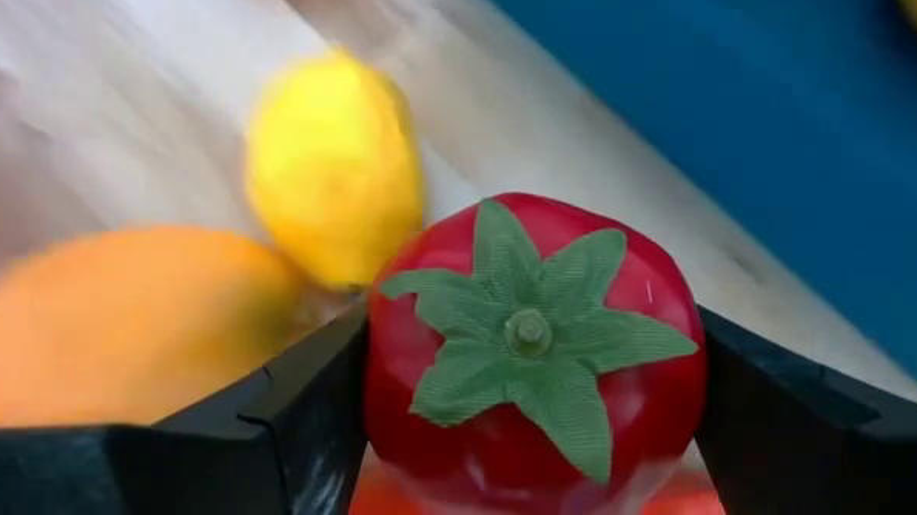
Input: To move the view from the red tomato located at (480, 460) over to the lemon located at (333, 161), should the camera pan left or right?
(1) right (2) left
Output: 2
Input: Pulling a blind down over this picture from the top, which disappears first: the lemon or the red tomato located at (480, 460)?
(1) the red tomato (2) the lemon
Output: 2
Input: Does the lemon sit sideways between the red tomato located at (480, 460) and the image's left edge?
(1) yes (2) no
Output: 1
Input: If a point cloud filter discards everything beyond a cutoff distance, which of the lemon or the red tomato located at (480, 460) could survive while the other is cut?
(1) the lemon (2) the red tomato
Output: 2
